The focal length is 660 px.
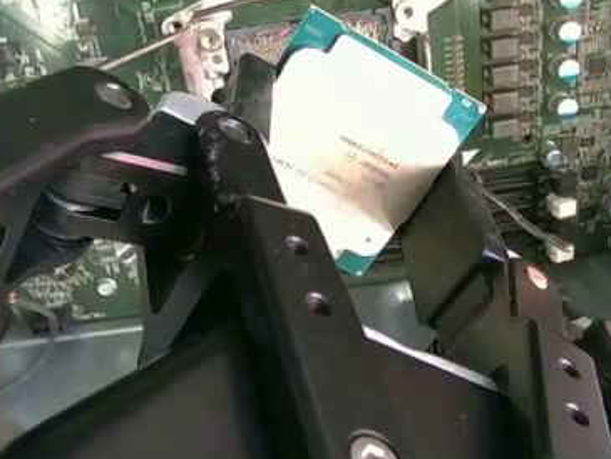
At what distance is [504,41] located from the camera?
23.4 cm

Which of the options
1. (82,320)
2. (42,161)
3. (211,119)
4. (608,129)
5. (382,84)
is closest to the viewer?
(42,161)

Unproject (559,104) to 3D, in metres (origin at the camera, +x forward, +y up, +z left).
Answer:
(0.245, 0.047, -0.095)

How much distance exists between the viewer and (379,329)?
0.270 m

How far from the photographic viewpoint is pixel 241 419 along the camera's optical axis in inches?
2.76

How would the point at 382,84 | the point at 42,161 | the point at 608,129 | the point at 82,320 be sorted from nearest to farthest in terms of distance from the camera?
1. the point at 42,161
2. the point at 382,84
3. the point at 608,129
4. the point at 82,320

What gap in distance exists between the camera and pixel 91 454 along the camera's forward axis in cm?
6.0

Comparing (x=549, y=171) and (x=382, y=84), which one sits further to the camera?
(x=549, y=171)

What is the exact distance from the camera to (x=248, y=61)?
141 mm

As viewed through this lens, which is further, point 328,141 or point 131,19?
point 131,19

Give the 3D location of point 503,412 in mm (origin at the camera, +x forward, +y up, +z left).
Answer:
(91, -25, -27)

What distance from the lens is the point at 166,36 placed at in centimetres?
21.4

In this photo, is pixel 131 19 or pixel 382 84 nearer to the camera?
pixel 382 84

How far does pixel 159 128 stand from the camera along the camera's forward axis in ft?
0.372

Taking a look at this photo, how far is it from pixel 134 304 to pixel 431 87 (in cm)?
19.2

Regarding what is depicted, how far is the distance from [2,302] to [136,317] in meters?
0.235

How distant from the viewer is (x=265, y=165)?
0.355 ft

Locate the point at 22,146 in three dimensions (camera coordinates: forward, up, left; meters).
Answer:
(0.084, 0.011, 0.036)

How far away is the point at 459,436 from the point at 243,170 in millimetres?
49

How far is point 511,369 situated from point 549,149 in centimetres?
18.2

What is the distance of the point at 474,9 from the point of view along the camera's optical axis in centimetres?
23.5

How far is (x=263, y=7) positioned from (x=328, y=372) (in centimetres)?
18.5

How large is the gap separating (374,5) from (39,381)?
0.639 feet
